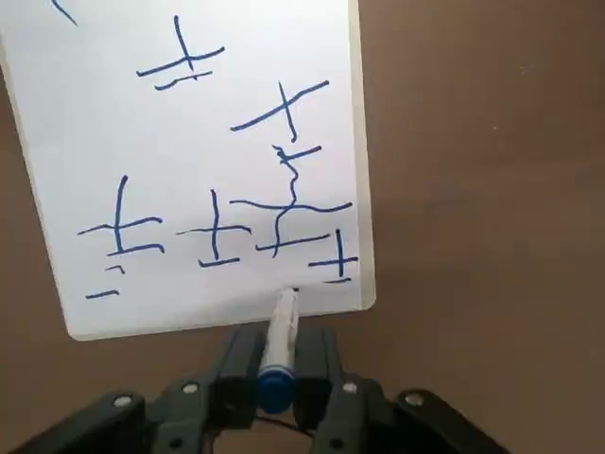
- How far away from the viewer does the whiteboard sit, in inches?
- ~9.5 inches.
